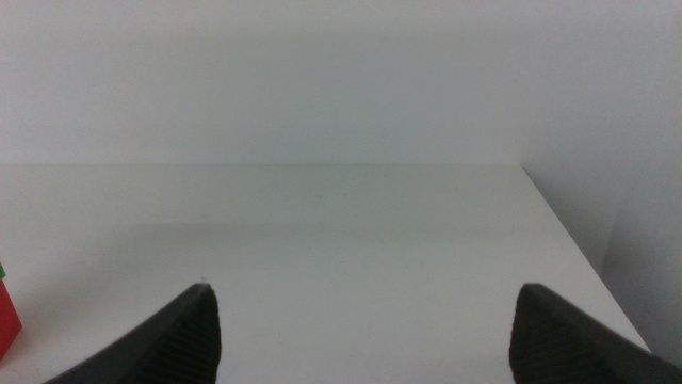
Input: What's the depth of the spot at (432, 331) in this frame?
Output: That's 14.5 inches.
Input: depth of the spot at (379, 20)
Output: Roughly 22.3 inches from the viewpoint.
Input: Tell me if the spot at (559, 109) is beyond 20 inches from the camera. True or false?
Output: true
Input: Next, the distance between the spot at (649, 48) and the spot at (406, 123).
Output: Around 11.6 inches, point to point.
